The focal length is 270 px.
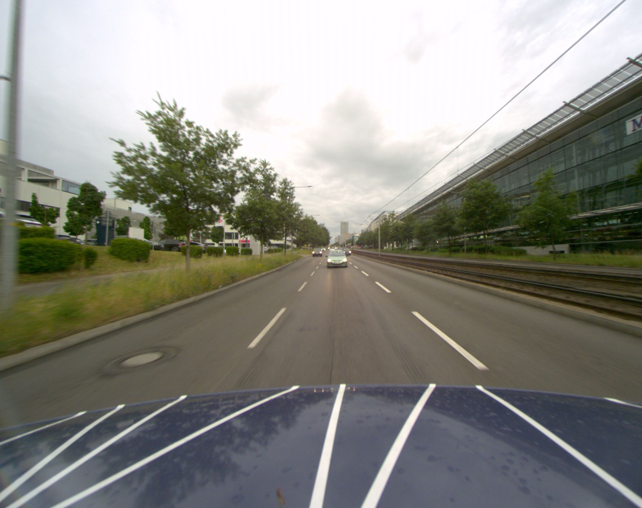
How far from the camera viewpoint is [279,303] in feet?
28.9

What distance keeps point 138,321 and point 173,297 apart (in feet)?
6.71

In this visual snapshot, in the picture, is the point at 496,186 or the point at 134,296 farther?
the point at 496,186

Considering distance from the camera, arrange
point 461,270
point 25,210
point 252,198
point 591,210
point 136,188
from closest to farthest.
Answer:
1. point 136,188
2. point 461,270
3. point 252,198
4. point 591,210
5. point 25,210

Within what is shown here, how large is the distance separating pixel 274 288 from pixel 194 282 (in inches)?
126

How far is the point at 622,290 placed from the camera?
7.82 metres

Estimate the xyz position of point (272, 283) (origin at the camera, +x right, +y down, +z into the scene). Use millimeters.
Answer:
(-2448, 1517, 14187)

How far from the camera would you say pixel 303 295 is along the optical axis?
9.98 metres

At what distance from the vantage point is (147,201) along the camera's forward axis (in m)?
11.2

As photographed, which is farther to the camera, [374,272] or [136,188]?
[374,272]

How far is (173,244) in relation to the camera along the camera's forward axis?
1228 inches

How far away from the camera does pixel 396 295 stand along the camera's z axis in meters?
9.12

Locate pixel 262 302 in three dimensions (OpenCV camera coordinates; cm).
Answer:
(-189, 161, 904)

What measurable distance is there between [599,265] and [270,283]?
26216 mm

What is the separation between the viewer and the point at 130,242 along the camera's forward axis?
17.9m

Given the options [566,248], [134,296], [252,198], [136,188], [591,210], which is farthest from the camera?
[566,248]

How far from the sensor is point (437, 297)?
27.5 ft

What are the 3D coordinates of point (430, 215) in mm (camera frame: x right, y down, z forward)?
(21941, -7536, 50977)

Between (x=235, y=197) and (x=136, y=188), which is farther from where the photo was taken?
(x=235, y=197)

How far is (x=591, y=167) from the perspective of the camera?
3496cm

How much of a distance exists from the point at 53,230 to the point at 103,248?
480 centimetres

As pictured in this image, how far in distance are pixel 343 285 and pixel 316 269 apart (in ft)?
33.7

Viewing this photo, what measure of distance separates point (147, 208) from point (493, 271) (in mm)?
18242
